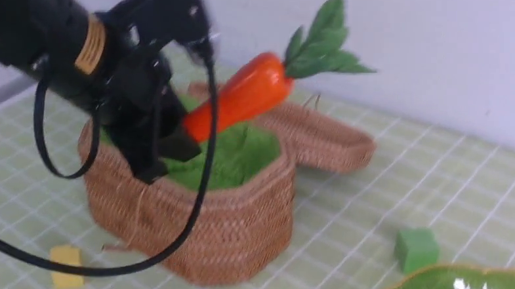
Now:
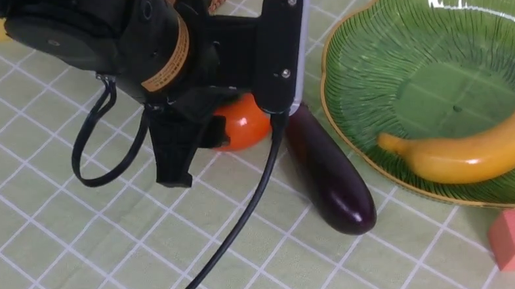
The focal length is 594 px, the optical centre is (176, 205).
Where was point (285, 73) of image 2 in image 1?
moved
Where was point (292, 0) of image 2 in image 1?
moved
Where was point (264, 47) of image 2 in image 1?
moved
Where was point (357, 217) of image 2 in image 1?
out of view
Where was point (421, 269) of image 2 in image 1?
out of view
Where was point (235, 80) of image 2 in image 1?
moved
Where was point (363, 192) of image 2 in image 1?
out of view
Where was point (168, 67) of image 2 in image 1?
moved
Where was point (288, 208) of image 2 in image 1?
out of view
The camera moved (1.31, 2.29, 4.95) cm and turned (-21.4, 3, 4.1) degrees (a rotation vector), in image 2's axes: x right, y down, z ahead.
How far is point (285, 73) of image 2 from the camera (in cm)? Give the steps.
Same point in image 1: it moved, so can't triangulate
Depth ≈ 35.8 cm
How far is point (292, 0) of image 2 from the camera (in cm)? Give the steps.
Same point in image 1: it moved, so can't triangulate
Depth ≈ 35.3 cm
